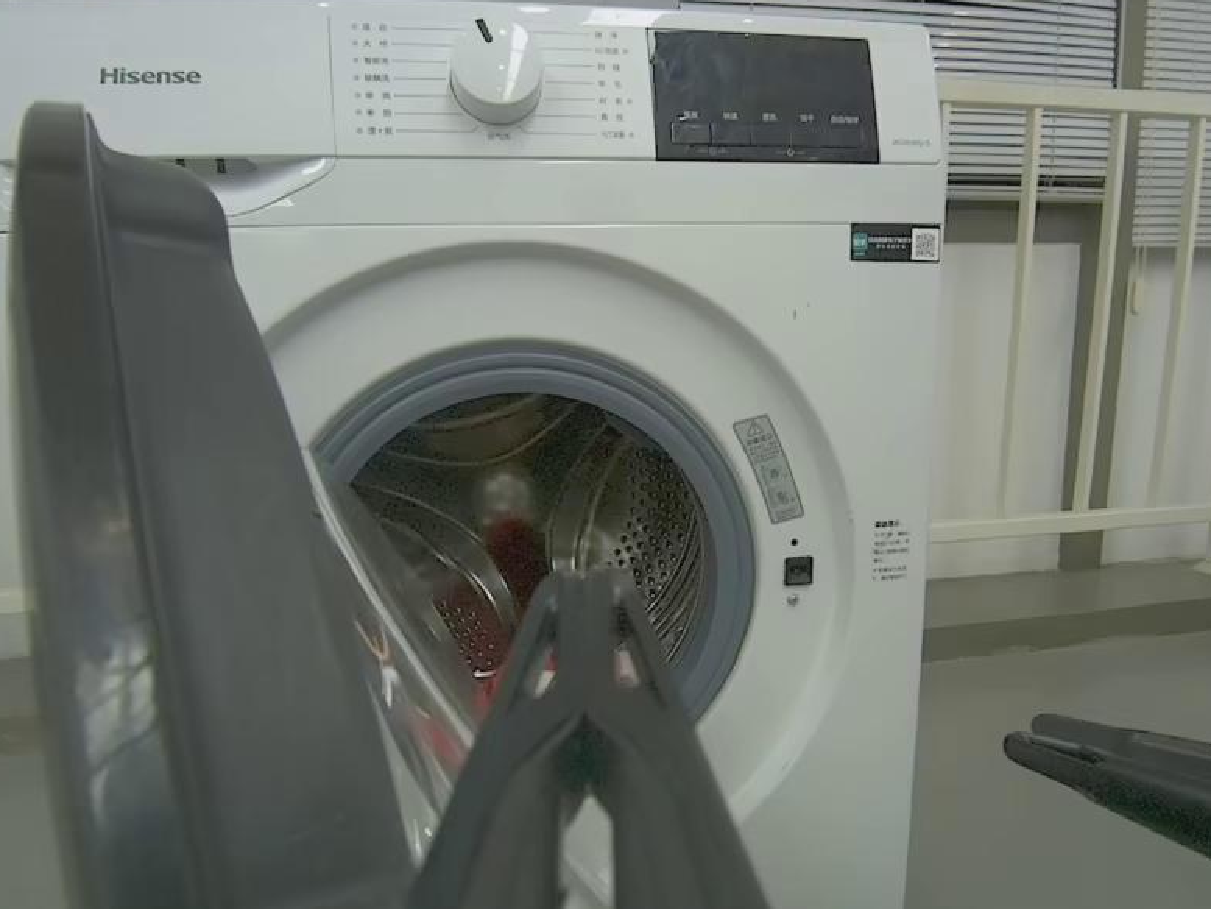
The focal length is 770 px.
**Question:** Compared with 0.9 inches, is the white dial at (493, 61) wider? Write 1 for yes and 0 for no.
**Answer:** 1

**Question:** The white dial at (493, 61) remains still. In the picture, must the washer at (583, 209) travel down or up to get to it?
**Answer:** Up.

